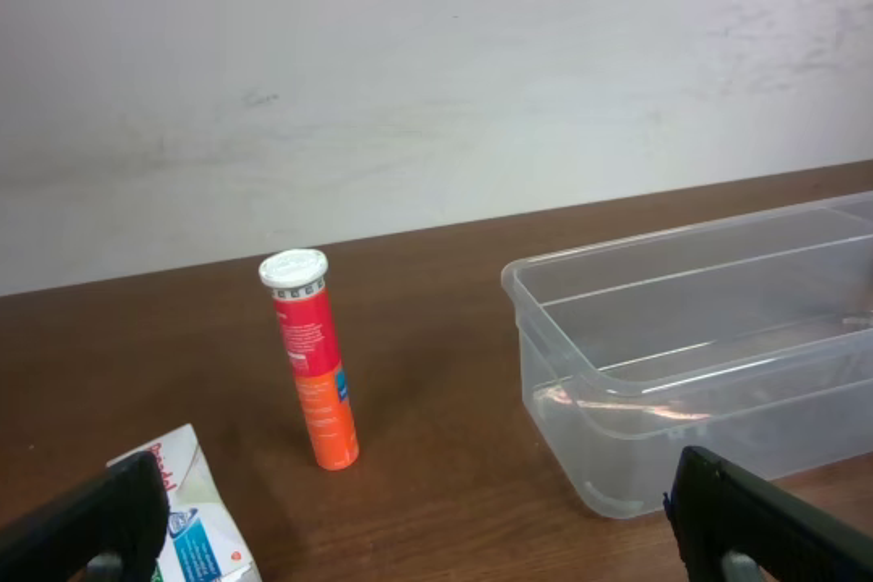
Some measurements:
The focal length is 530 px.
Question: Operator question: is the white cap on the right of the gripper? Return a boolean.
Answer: false

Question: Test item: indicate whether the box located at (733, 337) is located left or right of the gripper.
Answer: right

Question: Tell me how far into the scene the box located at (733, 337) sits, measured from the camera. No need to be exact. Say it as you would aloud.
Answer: three hundred ninety-five millimetres

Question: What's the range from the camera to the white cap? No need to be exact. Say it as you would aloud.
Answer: two hundred sixty-seven millimetres

